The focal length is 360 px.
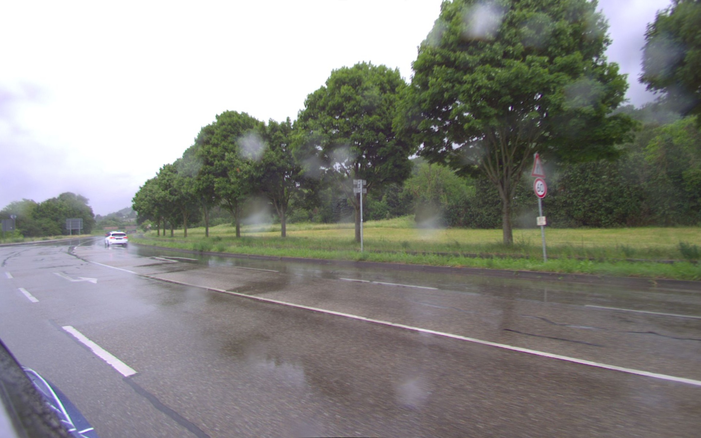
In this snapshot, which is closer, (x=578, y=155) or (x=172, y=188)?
(x=578, y=155)

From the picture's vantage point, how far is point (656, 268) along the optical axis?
8813 millimetres

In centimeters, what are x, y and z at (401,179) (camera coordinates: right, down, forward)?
(321, -212, 2084)

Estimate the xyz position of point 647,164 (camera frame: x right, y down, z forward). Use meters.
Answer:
(32.00, -5.44, 38.58)

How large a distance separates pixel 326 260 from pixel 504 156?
8.77m

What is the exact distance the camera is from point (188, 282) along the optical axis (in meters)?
10.7

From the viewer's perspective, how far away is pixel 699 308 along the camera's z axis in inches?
311

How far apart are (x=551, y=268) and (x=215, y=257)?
61.9 feet

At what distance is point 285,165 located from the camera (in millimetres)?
27348

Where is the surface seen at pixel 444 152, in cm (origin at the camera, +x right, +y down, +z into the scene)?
(501, -321, 1832)

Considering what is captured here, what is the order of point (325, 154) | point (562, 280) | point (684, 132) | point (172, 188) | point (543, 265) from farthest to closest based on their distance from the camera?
1. point (172, 188)
2. point (684, 132)
3. point (325, 154)
4. point (543, 265)
5. point (562, 280)

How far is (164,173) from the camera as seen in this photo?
51.7 m

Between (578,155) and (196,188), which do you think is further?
(196,188)

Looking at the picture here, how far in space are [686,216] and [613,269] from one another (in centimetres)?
3514

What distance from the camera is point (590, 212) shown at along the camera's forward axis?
38.8 m

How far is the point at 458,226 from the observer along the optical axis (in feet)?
163

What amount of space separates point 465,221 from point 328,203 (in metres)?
25.0

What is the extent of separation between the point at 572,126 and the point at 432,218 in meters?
40.6

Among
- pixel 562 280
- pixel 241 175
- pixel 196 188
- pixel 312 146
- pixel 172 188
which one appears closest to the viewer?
pixel 562 280

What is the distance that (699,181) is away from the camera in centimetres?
3381

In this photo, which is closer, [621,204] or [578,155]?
[578,155]

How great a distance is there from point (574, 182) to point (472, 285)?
36.9 m

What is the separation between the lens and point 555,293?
9972 millimetres
